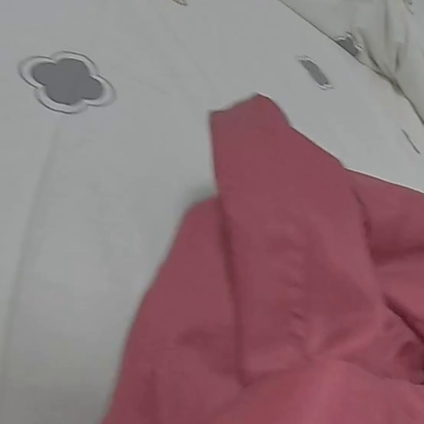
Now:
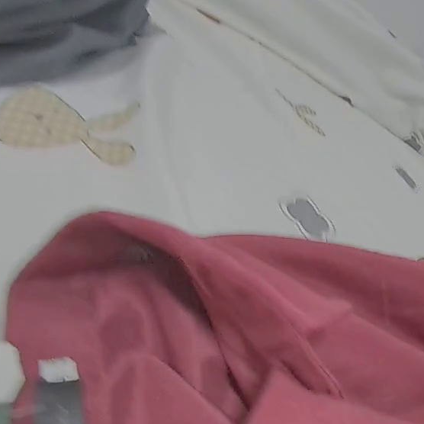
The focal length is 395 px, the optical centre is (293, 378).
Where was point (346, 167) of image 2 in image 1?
[199, 38]
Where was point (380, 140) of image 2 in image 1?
[293, 31]
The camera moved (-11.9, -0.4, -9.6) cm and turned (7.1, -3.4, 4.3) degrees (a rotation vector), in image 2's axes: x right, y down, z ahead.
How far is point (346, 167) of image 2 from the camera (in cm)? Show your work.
Match in image 1: (199, 38)
Lens distortion: too large to triangulate
Estimated depth ≈ 34.8 cm
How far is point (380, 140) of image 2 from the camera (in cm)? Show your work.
Match in image 1: (293, 31)
Lens distortion: too large to triangulate
Estimated depth ≈ 46.6 cm
